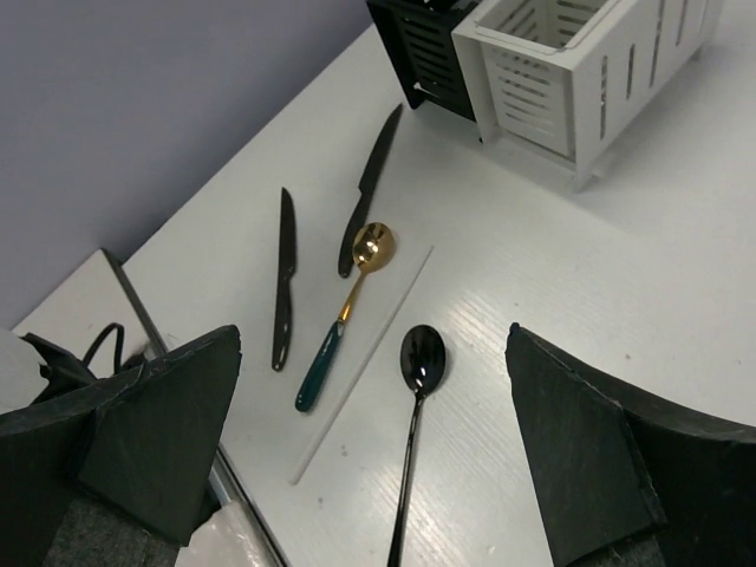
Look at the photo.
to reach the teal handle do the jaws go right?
No
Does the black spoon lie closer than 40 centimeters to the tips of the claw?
Yes
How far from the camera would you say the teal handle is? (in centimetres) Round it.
40 centimeters
